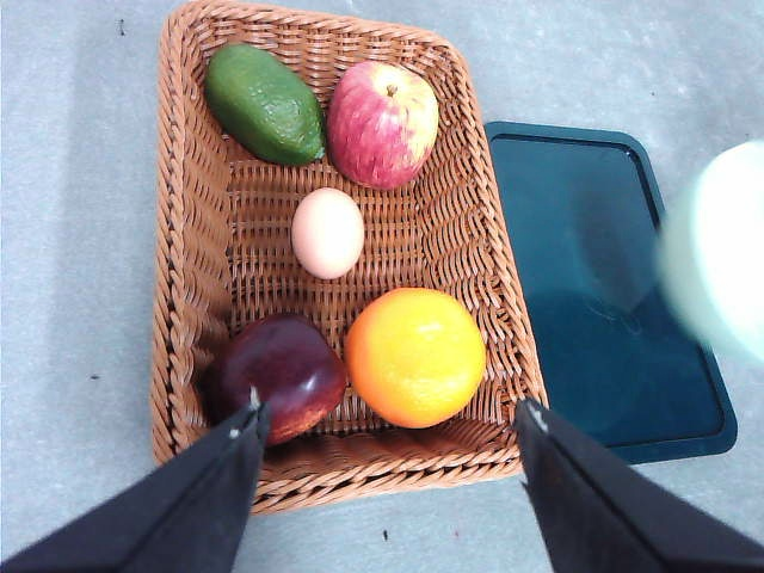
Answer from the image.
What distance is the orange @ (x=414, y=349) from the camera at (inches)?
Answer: About 10.9 inches.
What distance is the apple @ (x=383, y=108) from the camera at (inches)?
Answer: About 12.6 inches.
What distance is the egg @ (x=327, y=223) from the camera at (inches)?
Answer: About 12.4 inches.
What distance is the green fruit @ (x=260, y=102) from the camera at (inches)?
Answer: About 12.7 inches.
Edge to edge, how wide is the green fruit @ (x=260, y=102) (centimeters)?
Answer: Just about 5.4 centimeters.
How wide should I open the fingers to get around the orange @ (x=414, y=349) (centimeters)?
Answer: About 7.3 centimeters, judging by the image.
